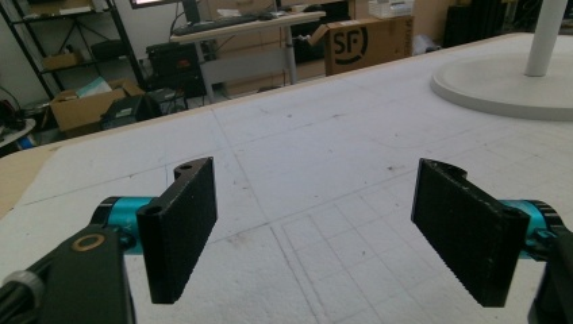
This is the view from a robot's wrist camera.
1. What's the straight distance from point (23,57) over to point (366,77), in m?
The actual distance between point (23,57) and point (366,77) is close to 3.035 m.
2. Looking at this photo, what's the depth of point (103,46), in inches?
The camera sees point (103,46) at a depth of 95.5 in.
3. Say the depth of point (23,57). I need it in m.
The estimated depth of point (23,57) from the camera is 2.352 m.
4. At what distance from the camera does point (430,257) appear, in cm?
Seen from the camera, point (430,257) lies at a depth of 15.5 cm.
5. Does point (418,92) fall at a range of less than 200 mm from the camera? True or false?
false
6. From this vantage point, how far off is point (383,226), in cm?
The estimated depth of point (383,226) from the camera is 17.9 cm.
